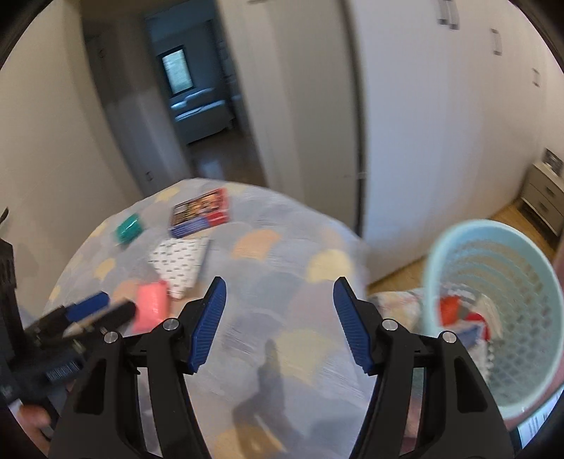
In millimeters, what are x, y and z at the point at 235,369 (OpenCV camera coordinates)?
(-38, 117, 152)

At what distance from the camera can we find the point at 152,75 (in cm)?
140.1

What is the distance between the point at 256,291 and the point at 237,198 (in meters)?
0.162

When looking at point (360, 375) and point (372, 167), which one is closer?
point (360, 375)

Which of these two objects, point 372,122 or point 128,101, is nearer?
point 372,122

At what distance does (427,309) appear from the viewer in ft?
0.531

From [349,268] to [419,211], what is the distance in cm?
64.5

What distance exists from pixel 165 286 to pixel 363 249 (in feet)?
0.857

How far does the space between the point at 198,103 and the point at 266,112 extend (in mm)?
3788

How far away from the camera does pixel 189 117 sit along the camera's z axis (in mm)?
3023

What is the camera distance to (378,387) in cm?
4.7

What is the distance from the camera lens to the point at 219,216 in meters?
0.279

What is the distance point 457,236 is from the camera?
0.692 ft

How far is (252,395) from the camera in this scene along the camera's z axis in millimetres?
134

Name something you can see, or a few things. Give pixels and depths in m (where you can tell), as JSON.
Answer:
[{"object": "light blue basket", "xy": [494, 317]}, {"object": "pink packet", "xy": [152, 307], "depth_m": 0.184}, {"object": "open doorway", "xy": [190, 99], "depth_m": 3.579}, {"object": "table", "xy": [289, 317], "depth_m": 0.179}, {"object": "nightstand", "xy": [544, 197]}]

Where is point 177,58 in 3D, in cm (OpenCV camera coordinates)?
(-232.5, -381.5, 328.1)

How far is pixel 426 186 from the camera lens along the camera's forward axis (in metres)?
0.601

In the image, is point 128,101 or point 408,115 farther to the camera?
point 128,101
